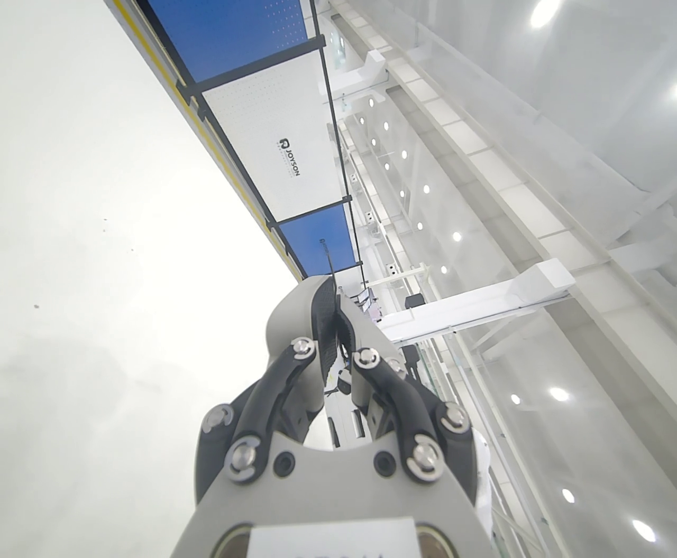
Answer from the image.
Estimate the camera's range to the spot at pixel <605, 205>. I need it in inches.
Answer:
Estimated at 114.6 inches.
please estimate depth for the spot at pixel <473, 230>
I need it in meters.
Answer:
The spot at pixel <473, 230> sits about 4.689 meters away.
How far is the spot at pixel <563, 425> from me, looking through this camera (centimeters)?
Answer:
371.4 centimeters, roughly.
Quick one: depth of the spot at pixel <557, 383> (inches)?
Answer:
146.6 inches.
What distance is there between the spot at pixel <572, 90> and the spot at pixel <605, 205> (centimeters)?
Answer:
Close to 147.7 centimeters.
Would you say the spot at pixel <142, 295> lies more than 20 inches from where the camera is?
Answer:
no
